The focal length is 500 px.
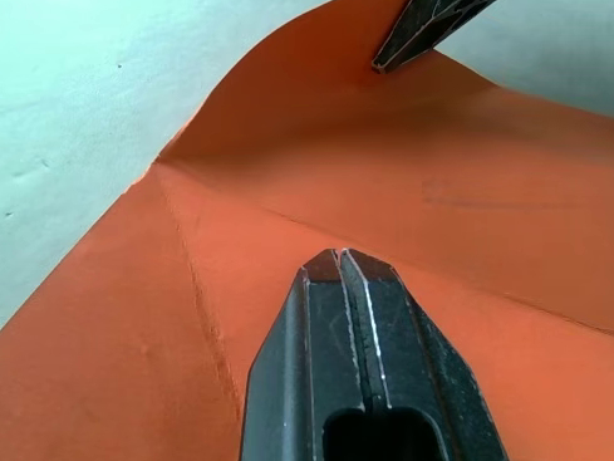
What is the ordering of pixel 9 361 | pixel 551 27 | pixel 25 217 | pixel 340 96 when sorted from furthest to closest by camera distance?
1. pixel 551 27
2. pixel 340 96
3. pixel 25 217
4. pixel 9 361

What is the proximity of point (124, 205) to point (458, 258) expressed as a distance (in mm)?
74

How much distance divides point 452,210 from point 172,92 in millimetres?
79

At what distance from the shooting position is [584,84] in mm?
158

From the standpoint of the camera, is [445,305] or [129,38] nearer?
[445,305]

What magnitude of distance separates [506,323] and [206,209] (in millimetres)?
68

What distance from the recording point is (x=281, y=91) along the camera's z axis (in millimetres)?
122

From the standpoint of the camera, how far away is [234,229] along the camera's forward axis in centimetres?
10.7

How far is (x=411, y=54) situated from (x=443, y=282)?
0.064 metres

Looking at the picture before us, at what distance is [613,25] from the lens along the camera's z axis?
180 millimetres

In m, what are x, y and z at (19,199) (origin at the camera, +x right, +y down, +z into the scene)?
(-0.063, -0.007, 0.107)

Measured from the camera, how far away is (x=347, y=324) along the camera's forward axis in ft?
0.224

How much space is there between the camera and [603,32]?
6.99 inches

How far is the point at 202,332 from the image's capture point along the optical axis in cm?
9.2

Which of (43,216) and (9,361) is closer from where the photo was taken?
(9,361)

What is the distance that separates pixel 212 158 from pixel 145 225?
22 millimetres

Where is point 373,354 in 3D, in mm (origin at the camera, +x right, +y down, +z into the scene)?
(9, 16, 63)

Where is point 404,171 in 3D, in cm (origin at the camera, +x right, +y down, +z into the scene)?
(2.4, -1.5, 12.4)

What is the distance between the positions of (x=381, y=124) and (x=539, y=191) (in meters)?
0.044

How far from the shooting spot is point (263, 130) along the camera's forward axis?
0.393ft

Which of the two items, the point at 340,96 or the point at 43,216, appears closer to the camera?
the point at 43,216

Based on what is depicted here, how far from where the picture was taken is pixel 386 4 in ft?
0.404

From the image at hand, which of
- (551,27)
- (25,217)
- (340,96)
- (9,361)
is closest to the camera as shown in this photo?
(9,361)
